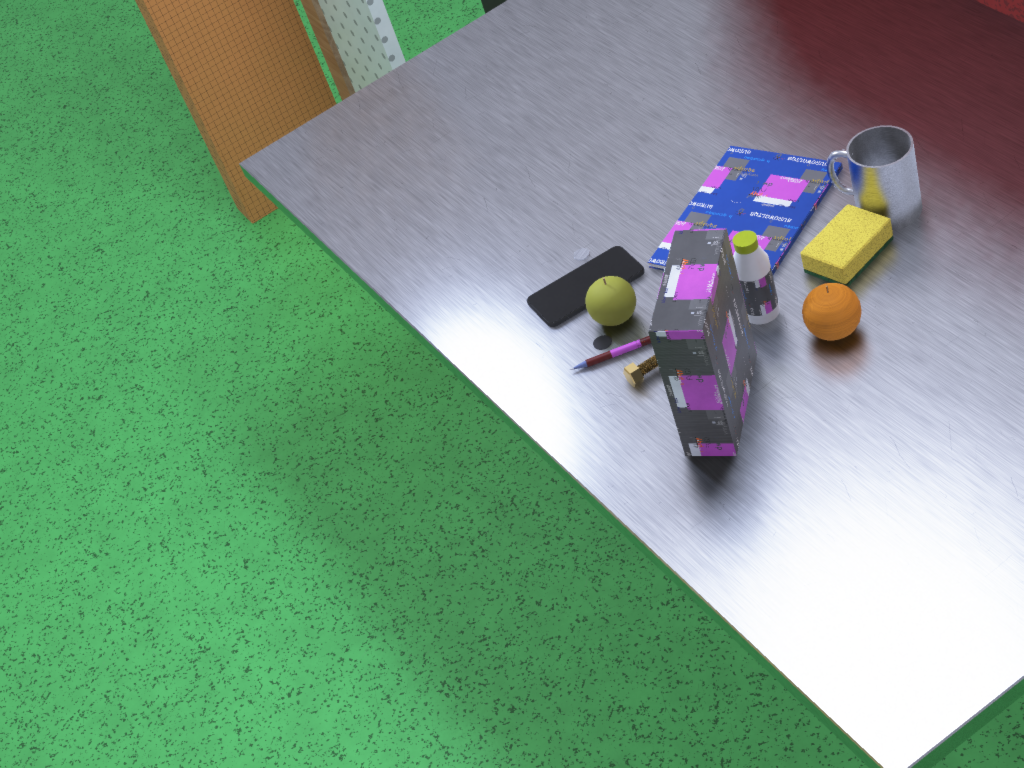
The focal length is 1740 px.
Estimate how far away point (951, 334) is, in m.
2.10
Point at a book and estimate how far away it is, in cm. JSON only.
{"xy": [755, 200], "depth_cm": 235.7}
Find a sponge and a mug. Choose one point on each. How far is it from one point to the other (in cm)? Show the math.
Sponge: at (847, 245), depth ~ 220.7 cm
Mug: at (882, 174), depth ~ 219.2 cm
Gap across the image ~ 9.7 cm
Depth gap = 220.7 - 219.2 = 1.5 cm
Total distance = sqrt(gap across the image**2 + depth gap**2) = sqrt(9.7**2 + 1.5**2) = 9.8 cm
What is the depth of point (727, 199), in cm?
237.5
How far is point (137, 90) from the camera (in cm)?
443.4
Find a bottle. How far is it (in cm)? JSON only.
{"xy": [755, 278], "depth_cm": 214.7}
